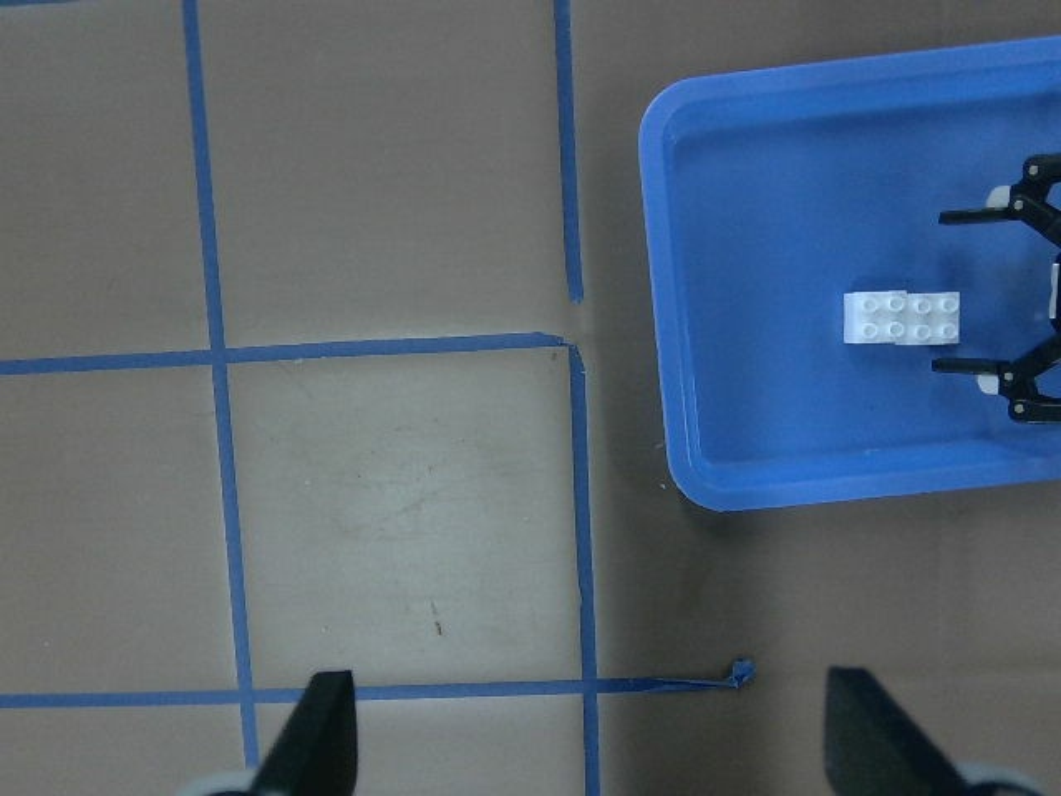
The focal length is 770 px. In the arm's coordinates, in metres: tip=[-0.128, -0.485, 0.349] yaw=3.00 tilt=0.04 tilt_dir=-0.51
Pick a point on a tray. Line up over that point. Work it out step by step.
Tray: at (828, 491)
Going straight down, the gripper lands at: (574, 437)
Gap right in the picture ≈ 0.160 m
Gap up in the picture ≈ -0.031 m
Picture right, in the arm's axes = (cos(yaw), sin(yaw)) = (cos(3.00), sin(3.00)) = (-0.990, 0.141)
Picture up, in the arm's axes = (-sin(yaw), cos(yaw)) = (-0.141, -0.990)
Move = gap right * picture right + gap up * picture up = 0.160 * (-0.990, 0.141) + (-0.031) * (-0.141, -0.990) = (-0.154, 0.053) m
New position = tip + move = (-0.128, -0.485) + (-0.154, 0.053) = (-0.282, -0.432) m
Length of the move = sqrt((-0.154)^2 + 0.053^2) = 0.163 m
Lined up before the move (within 0.02 m)? 0.163 >= 0.02, so no
